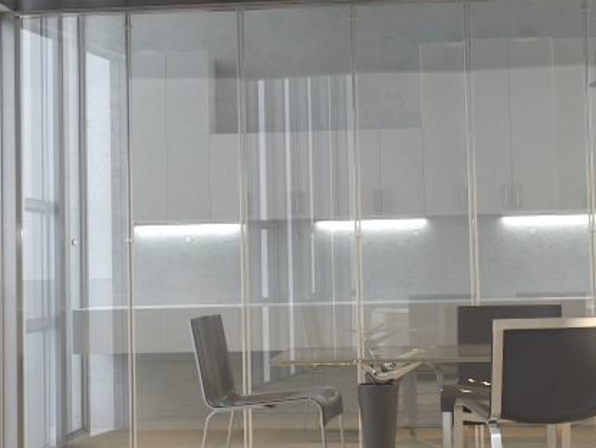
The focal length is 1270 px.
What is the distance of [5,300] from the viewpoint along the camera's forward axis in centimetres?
754

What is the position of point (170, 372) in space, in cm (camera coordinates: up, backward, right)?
(-86, -743, -74)

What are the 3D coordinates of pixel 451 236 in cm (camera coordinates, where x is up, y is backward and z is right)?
(-7, -732, 89)

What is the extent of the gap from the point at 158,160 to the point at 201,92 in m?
0.47

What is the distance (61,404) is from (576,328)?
355 cm

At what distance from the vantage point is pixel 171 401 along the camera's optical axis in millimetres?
7425

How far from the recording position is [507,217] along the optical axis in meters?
7.28

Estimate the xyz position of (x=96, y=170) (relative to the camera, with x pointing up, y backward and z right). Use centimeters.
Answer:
(32, -751, -118)

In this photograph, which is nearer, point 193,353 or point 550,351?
point 550,351

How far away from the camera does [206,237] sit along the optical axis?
745 cm

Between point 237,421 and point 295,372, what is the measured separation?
44 cm

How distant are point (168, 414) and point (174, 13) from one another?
7.69 feet

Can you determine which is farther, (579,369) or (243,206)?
(243,206)

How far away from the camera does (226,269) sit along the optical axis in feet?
24.4

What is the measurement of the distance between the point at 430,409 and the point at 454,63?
6.55 ft

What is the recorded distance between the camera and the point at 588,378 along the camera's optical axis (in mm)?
5099

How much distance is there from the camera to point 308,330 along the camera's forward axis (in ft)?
24.2

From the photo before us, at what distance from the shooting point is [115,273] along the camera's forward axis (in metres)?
7.47

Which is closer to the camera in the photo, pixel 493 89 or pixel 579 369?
pixel 579 369

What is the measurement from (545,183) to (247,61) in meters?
1.87

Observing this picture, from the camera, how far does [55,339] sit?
7528 millimetres
